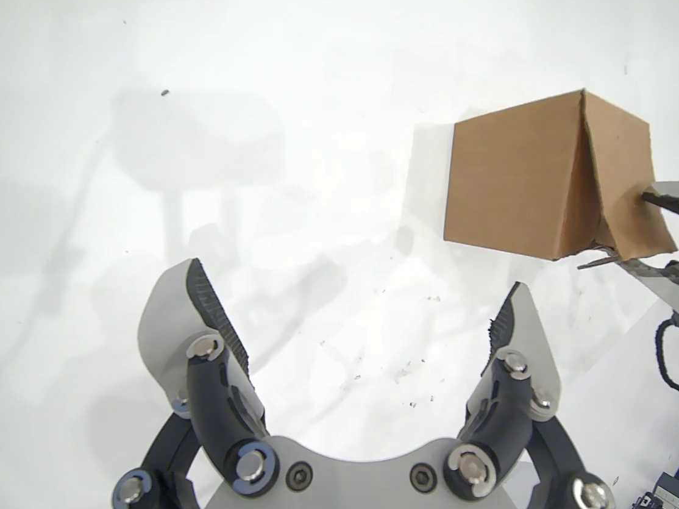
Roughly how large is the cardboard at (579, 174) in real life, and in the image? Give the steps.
Physical span ≈ 11.7 cm
Endpoints: (450, 174), (653, 174)
Span in the image = 653 - 450 = 203 px
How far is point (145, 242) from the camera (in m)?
0.130
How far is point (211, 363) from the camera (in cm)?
7.3
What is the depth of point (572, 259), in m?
0.301
